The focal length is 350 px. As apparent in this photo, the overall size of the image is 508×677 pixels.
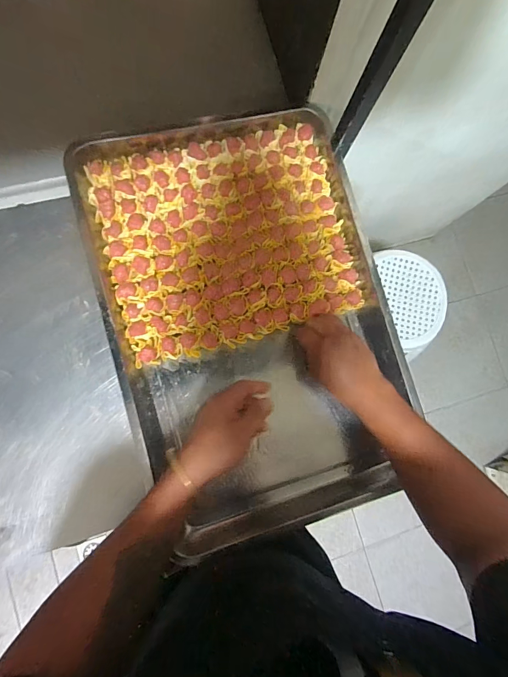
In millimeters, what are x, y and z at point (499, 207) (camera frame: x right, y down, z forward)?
(940, -500, 1358)

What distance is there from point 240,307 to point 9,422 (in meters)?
0.35

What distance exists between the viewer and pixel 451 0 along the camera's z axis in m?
0.43

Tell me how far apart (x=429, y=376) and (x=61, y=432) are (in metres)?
1.30

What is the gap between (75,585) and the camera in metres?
0.33

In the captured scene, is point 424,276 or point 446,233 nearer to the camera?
point 424,276

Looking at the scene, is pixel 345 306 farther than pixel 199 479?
Yes

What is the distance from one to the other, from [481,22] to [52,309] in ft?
2.29

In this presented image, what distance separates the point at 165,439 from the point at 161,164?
398 mm

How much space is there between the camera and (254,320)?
51.4cm

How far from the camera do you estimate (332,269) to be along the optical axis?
21.27 inches

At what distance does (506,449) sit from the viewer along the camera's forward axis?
138.7 cm

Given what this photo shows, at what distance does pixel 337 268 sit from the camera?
540 mm

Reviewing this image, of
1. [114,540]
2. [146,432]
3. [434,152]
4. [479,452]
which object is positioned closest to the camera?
[114,540]

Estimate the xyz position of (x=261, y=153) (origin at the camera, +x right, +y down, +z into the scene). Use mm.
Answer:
(13, -280, 550)

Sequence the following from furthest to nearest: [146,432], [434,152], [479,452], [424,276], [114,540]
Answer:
[479,452], [424,276], [434,152], [146,432], [114,540]

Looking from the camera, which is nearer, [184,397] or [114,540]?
[114,540]

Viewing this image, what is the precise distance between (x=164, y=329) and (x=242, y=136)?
12.50 inches

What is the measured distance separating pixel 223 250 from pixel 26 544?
47.3cm

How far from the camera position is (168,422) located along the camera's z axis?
0.51 m

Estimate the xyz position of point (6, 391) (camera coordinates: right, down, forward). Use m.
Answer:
(-0.335, 0.072, 0.486)

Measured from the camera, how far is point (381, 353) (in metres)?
0.54

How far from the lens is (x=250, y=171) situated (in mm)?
543
